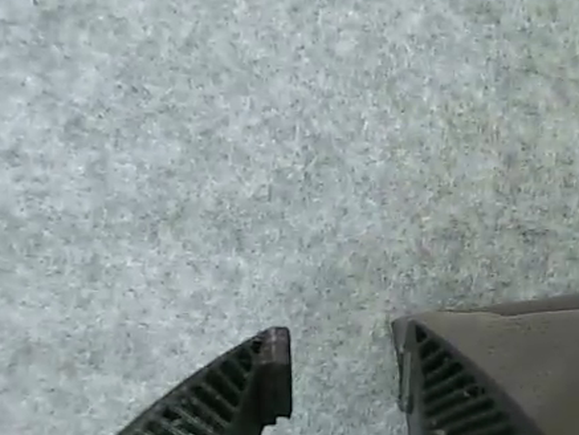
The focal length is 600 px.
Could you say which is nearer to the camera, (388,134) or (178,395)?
(178,395)

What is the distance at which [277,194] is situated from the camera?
0.165 meters

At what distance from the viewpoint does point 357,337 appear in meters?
0.163

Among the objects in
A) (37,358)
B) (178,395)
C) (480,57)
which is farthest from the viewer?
(480,57)

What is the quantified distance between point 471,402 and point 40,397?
4.26 inches

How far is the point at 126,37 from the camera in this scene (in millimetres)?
166

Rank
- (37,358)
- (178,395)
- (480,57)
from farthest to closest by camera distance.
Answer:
(480,57)
(37,358)
(178,395)

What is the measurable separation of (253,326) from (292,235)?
27mm

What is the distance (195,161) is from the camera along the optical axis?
0.538 feet

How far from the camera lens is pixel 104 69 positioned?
165mm

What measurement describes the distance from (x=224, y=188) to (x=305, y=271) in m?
0.031

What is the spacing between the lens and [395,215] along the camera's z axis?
16.8 cm

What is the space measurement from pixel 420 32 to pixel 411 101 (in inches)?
0.81

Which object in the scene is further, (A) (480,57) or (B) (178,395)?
(A) (480,57)

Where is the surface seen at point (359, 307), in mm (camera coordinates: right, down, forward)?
(19, 25, 164)

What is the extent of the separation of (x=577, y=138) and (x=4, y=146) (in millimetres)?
159

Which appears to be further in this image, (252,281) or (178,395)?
(252,281)

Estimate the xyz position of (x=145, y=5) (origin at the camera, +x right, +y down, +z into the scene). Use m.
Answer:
(-0.039, -0.057, 0.168)

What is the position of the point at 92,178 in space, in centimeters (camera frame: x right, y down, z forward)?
(-5.1, -1.0, 16.1)

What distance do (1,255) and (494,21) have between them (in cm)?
15.1

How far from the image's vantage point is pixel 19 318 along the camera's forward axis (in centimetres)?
15.5

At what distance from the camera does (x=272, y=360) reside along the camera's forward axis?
11.8 centimetres

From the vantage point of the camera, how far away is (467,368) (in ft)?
0.362
